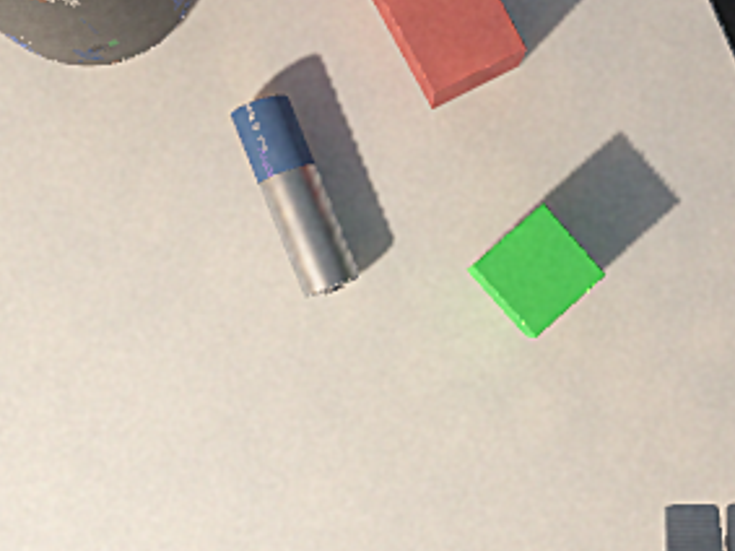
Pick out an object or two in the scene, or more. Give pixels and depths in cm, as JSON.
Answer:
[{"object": "cube", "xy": [536, 271], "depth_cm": 38.8}, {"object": "battery", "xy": [294, 196], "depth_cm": 40.5}]

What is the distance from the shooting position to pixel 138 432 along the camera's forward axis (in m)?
0.425

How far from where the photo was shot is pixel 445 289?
42.3 cm

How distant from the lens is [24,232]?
16.91 inches

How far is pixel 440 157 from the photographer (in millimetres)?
425

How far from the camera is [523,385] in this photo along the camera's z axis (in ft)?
1.379
